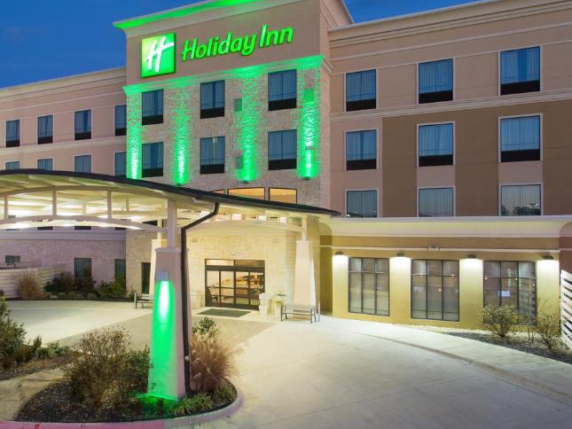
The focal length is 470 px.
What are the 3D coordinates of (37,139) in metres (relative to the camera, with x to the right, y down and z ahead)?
(-17.71, -5.37, 31.51)

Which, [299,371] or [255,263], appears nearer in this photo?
[299,371]

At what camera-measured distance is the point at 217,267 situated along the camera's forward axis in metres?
24.1

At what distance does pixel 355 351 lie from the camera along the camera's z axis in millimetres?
15016

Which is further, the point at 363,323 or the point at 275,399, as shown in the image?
the point at 363,323

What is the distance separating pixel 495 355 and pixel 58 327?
15537mm

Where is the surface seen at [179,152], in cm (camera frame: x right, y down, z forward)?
(-603, -352, 2585)

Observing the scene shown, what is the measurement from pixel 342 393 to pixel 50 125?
2902 cm

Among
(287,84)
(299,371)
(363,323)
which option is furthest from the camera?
(287,84)

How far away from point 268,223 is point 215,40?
1212 cm

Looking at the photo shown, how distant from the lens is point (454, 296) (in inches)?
886

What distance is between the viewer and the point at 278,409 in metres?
9.93

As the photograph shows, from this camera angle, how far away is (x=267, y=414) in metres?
9.61

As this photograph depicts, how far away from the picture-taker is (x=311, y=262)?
70.1 ft

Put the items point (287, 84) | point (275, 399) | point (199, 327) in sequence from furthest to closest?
1. point (287, 84)
2. point (199, 327)
3. point (275, 399)

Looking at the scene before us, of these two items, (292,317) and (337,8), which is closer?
(292,317)

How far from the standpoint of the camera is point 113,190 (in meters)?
11.5

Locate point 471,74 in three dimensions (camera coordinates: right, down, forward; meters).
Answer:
(8.73, -6.71, 23.82)

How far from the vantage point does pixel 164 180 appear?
2594 cm

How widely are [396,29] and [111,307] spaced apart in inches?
795

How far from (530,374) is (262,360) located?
6.97 metres

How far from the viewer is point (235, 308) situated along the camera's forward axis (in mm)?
23750

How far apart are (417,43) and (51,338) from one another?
21498 mm
